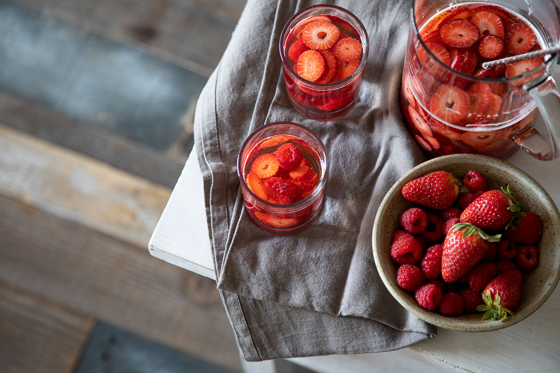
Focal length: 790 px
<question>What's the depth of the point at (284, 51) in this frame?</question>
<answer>Approximately 69.9 cm.</answer>
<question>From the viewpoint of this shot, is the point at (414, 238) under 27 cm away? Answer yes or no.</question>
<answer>No</answer>
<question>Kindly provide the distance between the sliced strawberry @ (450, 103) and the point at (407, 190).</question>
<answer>It's about 7.6 cm.</answer>
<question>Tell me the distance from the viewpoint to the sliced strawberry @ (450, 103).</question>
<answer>Estimated at 62.0 cm.</answer>
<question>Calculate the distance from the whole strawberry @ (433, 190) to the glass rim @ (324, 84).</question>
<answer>Somewhere around 13.1 cm.</answer>
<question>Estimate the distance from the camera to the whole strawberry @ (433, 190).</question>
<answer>Close to 62.5 cm.</answer>
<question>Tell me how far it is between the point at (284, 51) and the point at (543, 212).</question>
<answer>About 25.9 cm.</answer>
